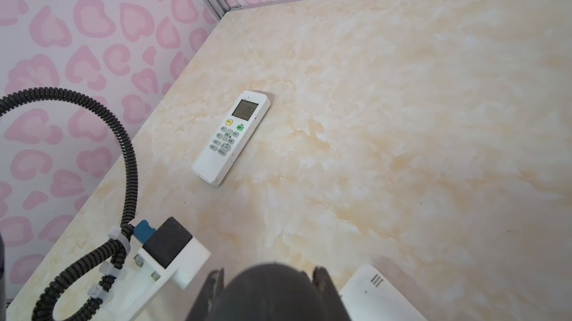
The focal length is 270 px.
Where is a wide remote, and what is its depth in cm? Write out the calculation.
Position in the image: (230, 137)
Edge pixels: (203, 179), (258, 93)
Size in pixels = √((258 − 203)² + (179 − 93)²) = 102 px
Actual size ≈ 13.0 cm
Distance from the camera = focal length × actual size ÷ size in pixels = 270 × 13.0 ÷ 102 = 34.4 cm
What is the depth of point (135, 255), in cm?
22.5
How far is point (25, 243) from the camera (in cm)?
51.8
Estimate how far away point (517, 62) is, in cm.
23.1
